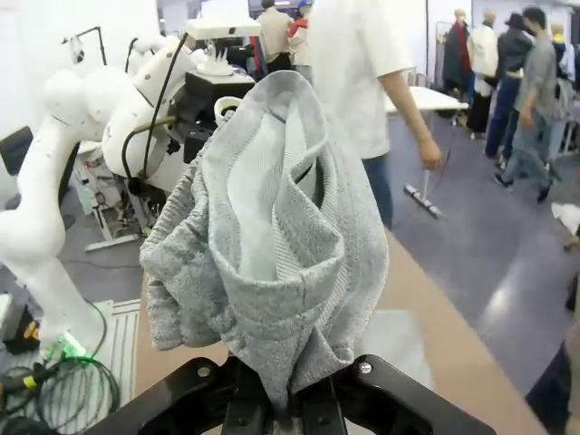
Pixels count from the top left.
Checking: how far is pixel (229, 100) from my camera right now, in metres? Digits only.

0.298

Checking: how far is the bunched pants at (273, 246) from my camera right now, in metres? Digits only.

0.097

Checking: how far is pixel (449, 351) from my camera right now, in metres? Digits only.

0.478

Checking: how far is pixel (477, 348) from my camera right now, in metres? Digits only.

0.471

